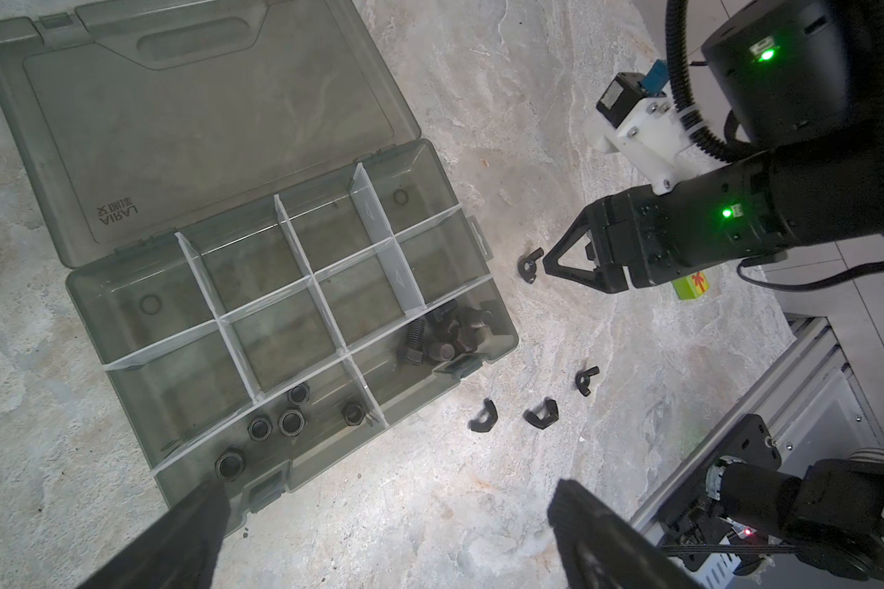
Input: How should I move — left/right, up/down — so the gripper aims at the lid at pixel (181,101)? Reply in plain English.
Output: 18.6 cm left and 9.2 cm up in the end effector's frame.
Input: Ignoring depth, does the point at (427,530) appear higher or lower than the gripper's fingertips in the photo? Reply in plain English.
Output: The point at (427,530) is lower in the photo.
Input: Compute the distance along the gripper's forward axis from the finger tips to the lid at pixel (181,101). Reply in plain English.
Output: Roughly 28.0 cm.
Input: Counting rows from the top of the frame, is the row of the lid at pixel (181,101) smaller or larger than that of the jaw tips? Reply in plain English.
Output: The row number is smaller for the lid at pixel (181,101).
